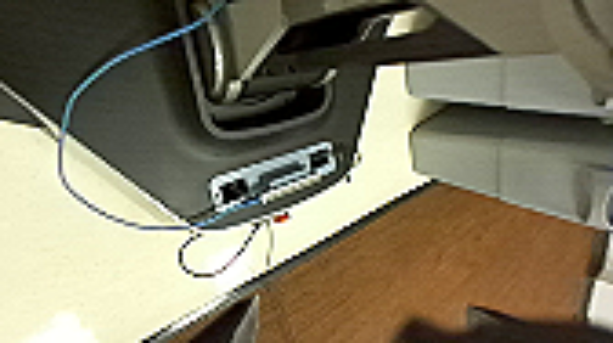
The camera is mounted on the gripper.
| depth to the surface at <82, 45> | 13.9 inches. |
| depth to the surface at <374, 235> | 49.3 inches. |
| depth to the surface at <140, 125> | 15.4 inches. |
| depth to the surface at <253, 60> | 13.5 inches. |
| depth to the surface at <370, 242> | 49.2 inches. |
